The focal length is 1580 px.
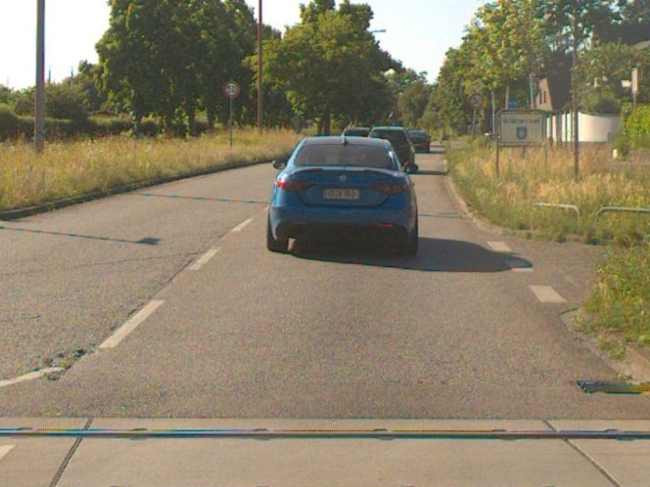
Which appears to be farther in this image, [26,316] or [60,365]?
[26,316]

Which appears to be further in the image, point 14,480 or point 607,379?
point 607,379

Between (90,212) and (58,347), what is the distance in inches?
647

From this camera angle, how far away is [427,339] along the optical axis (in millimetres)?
12361

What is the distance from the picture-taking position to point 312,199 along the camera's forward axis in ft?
61.0

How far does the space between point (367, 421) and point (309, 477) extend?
148 cm

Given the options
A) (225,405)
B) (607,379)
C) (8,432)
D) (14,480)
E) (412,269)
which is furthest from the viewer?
(412,269)

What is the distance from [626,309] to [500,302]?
2.65 m

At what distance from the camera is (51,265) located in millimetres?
17804

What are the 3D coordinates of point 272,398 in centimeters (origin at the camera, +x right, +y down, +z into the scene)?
(-31, 89, 965)

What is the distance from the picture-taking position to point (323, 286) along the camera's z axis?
16.2 metres

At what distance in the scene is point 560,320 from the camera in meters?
13.9

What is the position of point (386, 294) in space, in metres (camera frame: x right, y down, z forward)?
(0.60, 0.48, 15.70)

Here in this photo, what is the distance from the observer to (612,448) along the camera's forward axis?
8182mm

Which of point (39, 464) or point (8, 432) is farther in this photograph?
point (8, 432)

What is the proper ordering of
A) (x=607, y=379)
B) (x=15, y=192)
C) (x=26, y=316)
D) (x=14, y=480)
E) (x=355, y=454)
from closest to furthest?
(x=14, y=480), (x=355, y=454), (x=607, y=379), (x=26, y=316), (x=15, y=192)

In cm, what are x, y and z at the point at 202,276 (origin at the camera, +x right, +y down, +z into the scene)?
(-131, 32, 1686)

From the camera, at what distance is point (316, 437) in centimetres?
845

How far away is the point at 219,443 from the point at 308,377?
2.02 m

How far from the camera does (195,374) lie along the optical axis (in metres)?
10.4

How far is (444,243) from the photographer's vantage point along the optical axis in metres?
22.1

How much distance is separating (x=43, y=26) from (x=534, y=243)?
18087 mm

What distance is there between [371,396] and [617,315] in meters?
3.52
